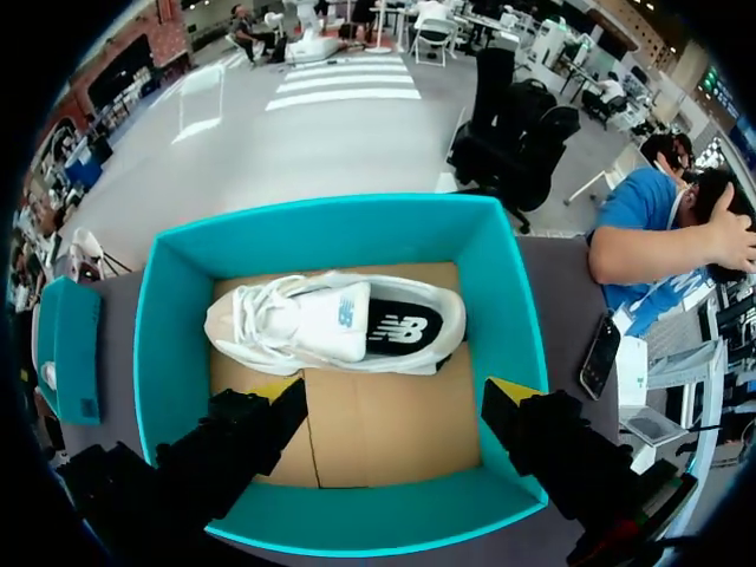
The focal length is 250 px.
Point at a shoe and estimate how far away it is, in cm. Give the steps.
Pixel: (347, 321)
Opposite edges: (334, 272), (334, 366)
Apparent size = 366 - 272 = 94 px
True size: about 7.7 cm
Depth = focal length * true size / apparent size = 250 * 7.7 / 94 = 20.5 cm
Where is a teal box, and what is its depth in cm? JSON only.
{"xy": [366, 229], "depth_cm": 24.6}
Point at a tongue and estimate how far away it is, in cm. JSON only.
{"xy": [324, 321], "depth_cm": 19.7}
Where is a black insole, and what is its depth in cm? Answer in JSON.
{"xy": [403, 327], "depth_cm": 26.0}
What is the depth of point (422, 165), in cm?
94.1
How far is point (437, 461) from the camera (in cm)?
25.2
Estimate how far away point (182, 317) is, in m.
0.217
